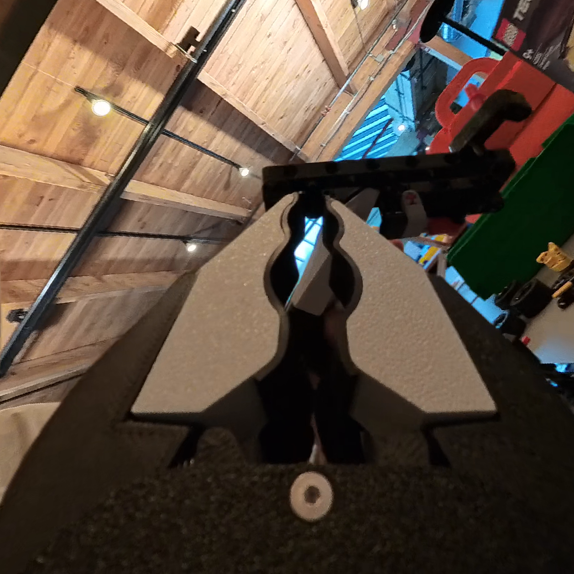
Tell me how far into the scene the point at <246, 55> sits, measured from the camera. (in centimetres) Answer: 347.2
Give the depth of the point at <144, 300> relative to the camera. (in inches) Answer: 205.2
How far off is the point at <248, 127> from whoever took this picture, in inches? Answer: 171.4
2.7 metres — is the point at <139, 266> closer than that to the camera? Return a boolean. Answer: false
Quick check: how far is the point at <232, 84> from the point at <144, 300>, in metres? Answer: 3.056
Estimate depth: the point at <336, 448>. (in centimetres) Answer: 19.2
